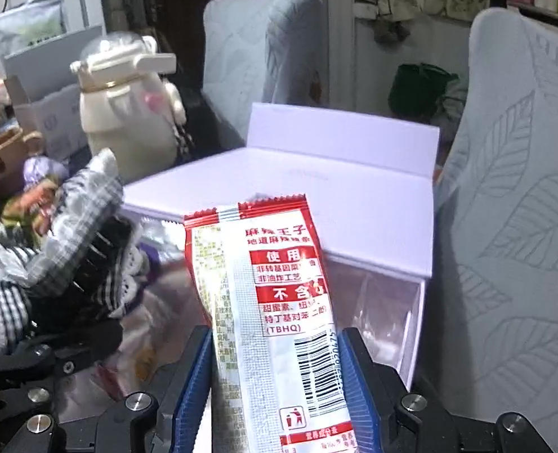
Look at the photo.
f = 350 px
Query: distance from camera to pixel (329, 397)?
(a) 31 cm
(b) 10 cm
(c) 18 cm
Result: b
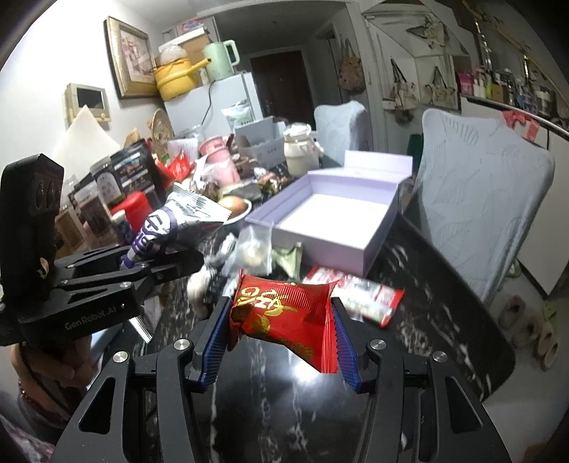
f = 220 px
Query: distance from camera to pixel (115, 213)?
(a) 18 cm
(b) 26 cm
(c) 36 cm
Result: c
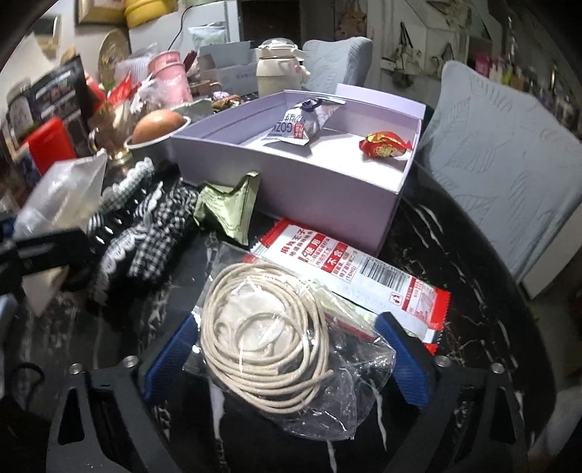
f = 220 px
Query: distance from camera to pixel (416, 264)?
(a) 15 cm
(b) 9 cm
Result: a
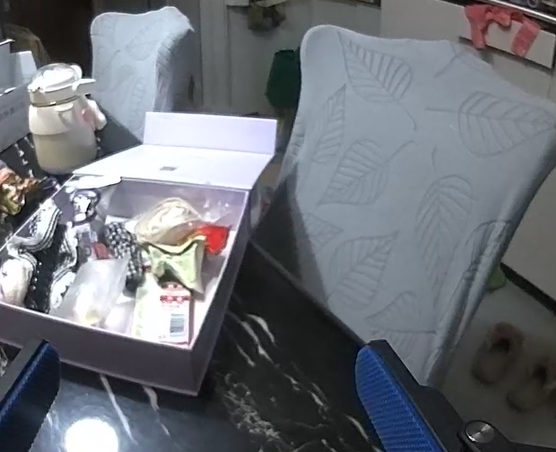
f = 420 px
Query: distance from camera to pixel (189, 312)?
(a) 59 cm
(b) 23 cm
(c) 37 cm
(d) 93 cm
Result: c
